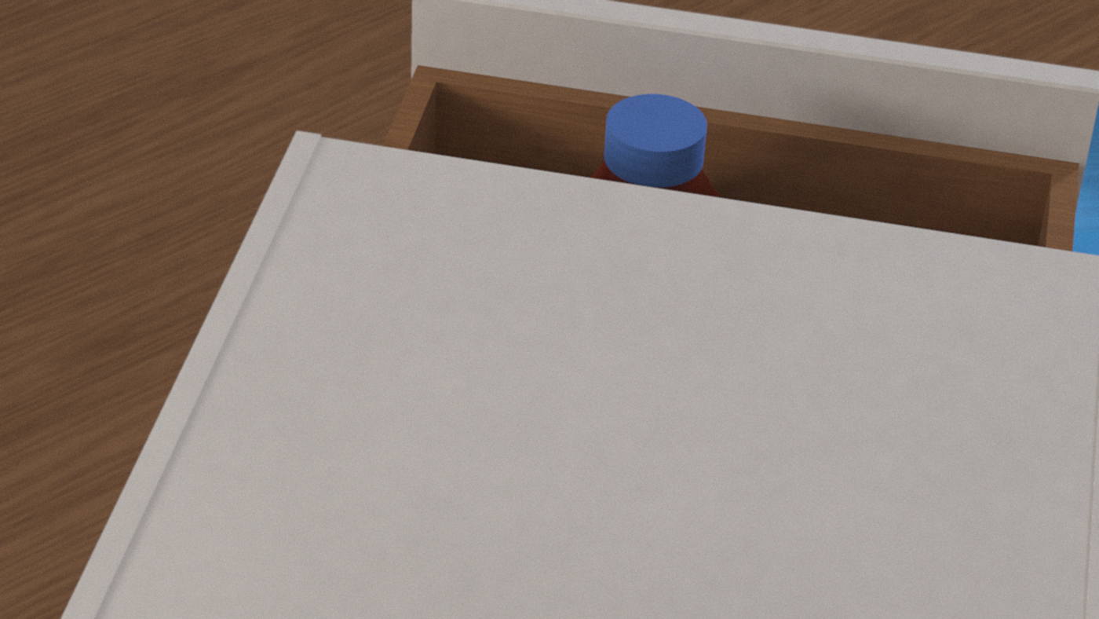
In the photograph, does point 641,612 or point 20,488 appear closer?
point 641,612

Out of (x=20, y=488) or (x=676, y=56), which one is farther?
(x=20, y=488)

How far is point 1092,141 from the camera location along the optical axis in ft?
4.191

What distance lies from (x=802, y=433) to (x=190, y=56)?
7.575ft

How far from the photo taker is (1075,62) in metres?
2.975

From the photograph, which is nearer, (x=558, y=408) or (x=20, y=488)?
(x=558, y=408)

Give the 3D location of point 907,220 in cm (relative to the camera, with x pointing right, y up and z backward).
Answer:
(11.4, 2.8, -84.3)

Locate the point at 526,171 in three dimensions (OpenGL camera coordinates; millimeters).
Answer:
(-7, 39, -748)

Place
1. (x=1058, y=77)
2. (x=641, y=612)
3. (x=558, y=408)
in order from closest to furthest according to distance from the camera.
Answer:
(x=641, y=612) < (x=558, y=408) < (x=1058, y=77)

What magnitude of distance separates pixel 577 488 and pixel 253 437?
81mm

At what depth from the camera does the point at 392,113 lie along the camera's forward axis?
2.840 metres

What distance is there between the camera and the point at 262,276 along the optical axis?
0.706 meters

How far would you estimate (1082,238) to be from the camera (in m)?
1.256

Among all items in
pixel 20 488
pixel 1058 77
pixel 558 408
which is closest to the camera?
pixel 558 408

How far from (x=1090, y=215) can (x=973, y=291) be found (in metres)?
0.574

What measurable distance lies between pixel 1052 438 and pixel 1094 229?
0.612m

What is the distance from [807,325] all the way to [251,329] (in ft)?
0.478

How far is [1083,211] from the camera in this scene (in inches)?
49.99

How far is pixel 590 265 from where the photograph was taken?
2.350ft

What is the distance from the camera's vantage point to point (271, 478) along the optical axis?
64.5cm

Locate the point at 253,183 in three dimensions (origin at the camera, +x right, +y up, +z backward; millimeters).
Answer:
(-304, 130, -2732)

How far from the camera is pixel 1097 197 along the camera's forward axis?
1273 mm

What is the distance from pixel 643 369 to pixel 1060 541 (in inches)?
4.54
